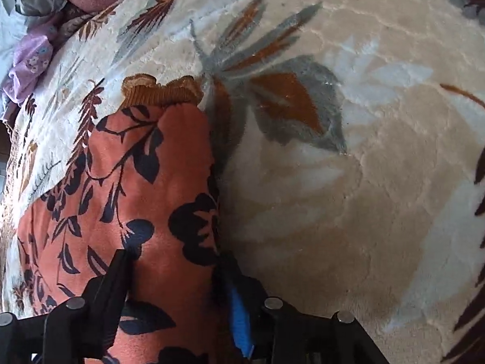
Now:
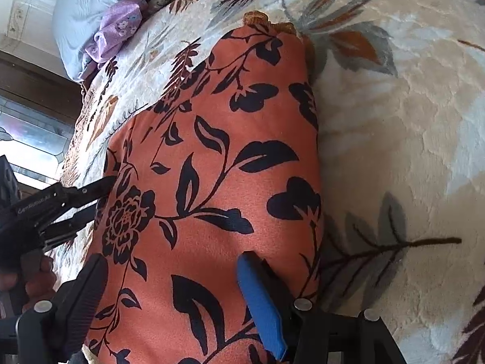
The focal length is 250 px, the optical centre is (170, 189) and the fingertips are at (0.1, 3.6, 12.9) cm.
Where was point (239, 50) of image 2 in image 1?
[114, 155]
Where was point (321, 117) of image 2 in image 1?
[231, 219]
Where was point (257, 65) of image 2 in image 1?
[132, 185]
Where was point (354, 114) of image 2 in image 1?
[279, 219]
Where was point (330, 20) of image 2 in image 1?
[253, 55]
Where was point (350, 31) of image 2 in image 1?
[280, 73]
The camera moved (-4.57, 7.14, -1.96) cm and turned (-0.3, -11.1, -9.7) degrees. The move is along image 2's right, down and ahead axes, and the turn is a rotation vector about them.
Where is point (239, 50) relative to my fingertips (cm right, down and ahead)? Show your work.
Same point in image 1: (114, 155)
Lens distortion: too large to triangulate
Depth: about 14.9 cm
Right of the camera: about 4.8 cm
Down from the camera: about -9.6 cm
From the fingertips = (right, down, depth) - fingertips = (4.8, -9.6, 14.9) - (0.1, 3.6, 12.9) = (4.7, -13.2, 2.0) cm
Would closing now pinch that exact spot? no
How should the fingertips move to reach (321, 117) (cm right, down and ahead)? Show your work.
Same point in image 1: (231, 219)
Lens distortion: too large to triangulate
Depth: about 14.1 cm
Right of the camera: about 10.2 cm
Down from the camera: about -4.9 cm
From the fingertips = (right, down, depth) - fingertips = (10.2, -4.9, 14.1) - (0.1, 3.6, 12.9) = (10.1, -8.5, 1.2) cm
Would closing now pinch that exact spot? no
